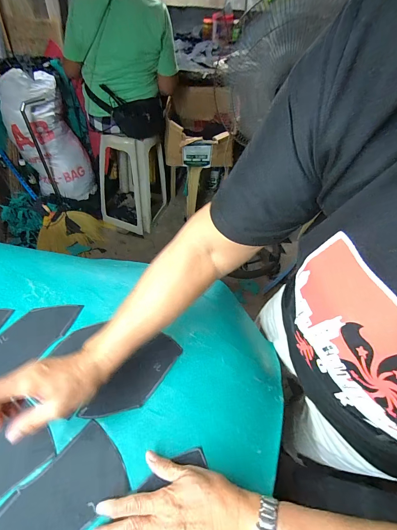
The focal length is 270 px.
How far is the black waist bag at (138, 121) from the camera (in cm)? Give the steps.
Edge pixels: (113, 118), (164, 118)
Physical size ≈ 23.4 cm
Size in pixels = 164 − 113 = 51 px
Depth = focal length × physical size / size in pixels = 270 × 23.4 / 51 = 123.9 cm
